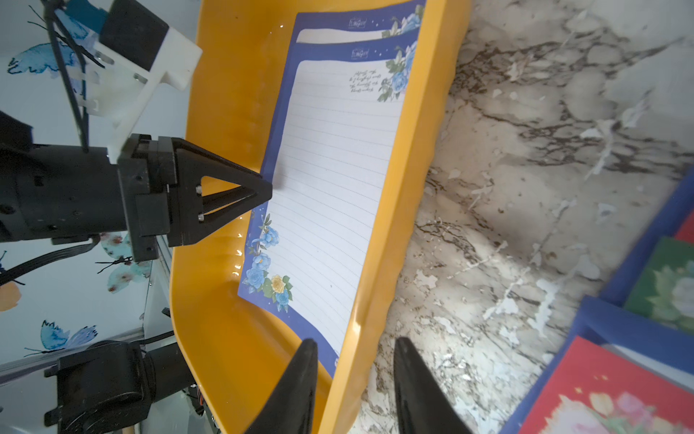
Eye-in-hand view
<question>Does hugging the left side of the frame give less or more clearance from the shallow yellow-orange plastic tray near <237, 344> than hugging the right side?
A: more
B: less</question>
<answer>B: less</answer>
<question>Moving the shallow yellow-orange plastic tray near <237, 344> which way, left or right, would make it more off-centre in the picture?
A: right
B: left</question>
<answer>B: left</answer>
